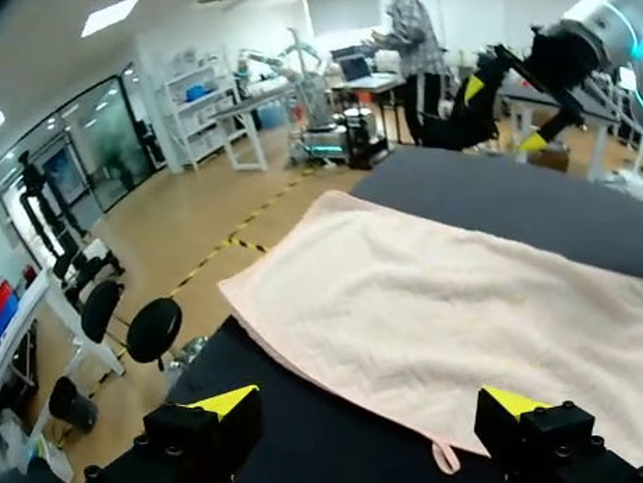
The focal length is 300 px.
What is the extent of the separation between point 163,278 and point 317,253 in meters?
1.795

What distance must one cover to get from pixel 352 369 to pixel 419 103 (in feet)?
5.976

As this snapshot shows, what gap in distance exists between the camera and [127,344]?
95.6 centimetres

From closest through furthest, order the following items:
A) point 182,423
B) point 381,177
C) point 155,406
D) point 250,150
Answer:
point 182,423 → point 381,177 → point 155,406 → point 250,150

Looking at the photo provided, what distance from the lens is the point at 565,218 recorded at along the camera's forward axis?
39.5 centimetres

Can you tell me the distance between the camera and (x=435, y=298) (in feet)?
1.117

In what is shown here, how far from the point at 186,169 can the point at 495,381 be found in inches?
163.93

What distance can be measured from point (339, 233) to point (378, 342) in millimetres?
217

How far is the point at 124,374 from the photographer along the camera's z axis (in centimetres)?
127.4

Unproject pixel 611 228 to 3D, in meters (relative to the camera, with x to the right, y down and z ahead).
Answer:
(0.520, -0.048, 0.344)

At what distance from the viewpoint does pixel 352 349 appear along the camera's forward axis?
1.036 ft

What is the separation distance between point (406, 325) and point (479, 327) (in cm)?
8.6

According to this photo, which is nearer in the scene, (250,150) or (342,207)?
(342,207)

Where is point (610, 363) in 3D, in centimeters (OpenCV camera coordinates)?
(32.2, 12.8, 19.0)

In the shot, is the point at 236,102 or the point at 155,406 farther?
the point at 236,102

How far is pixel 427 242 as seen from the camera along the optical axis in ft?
1.391

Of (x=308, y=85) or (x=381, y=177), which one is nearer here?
(x=381, y=177)

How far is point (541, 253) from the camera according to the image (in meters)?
0.340

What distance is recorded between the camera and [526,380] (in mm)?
223

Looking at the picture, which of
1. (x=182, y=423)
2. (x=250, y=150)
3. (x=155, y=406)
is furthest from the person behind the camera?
(x=250, y=150)

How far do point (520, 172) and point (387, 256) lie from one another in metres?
0.406

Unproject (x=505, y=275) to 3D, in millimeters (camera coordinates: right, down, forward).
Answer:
(241, 40, 333)

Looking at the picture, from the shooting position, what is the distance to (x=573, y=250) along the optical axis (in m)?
0.336
